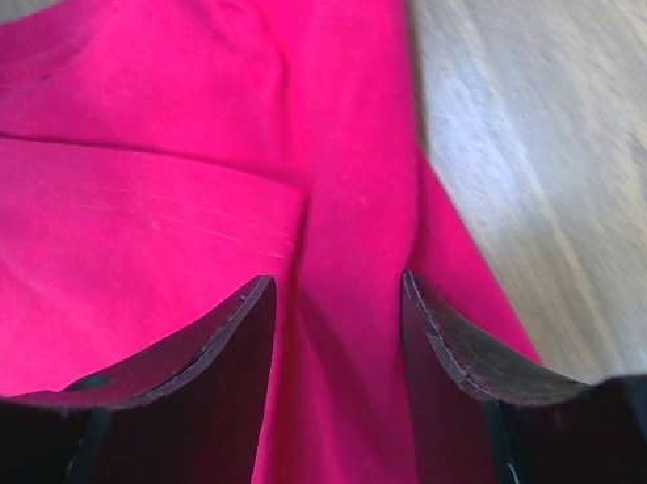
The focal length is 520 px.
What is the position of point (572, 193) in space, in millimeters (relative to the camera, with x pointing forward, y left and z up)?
(146, -72, 14)

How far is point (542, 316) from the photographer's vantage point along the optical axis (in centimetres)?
14.9

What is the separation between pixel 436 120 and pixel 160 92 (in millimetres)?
99

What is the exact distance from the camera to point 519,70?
5.95 inches

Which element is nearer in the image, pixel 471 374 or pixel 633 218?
pixel 471 374

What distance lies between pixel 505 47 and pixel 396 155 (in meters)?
0.05

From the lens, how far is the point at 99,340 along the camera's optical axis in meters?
0.20

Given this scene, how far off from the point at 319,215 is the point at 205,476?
96 millimetres

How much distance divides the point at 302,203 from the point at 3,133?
137 mm

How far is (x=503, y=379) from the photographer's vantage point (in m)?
0.07

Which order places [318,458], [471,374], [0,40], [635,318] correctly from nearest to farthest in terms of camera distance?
[471,374] → [635,318] → [318,458] → [0,40]

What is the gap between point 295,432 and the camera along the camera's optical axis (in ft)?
0.54

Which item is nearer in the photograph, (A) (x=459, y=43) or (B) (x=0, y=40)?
(A) (x=459, y=43)

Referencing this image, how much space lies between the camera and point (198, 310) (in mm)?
181

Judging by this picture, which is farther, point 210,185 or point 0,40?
point 0,40

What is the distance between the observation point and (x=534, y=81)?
15.0 cm

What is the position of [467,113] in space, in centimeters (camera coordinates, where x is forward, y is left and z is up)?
(15.7, -4.5, 4.0)

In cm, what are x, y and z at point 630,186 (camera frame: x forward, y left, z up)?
(14.0, -8.7, 1.5)

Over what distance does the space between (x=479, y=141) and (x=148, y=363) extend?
11.4cm

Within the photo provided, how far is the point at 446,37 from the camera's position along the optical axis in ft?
0.52

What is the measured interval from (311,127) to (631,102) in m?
0.10

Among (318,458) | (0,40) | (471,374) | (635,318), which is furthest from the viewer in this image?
(0,40)

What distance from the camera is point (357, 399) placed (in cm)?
15.7
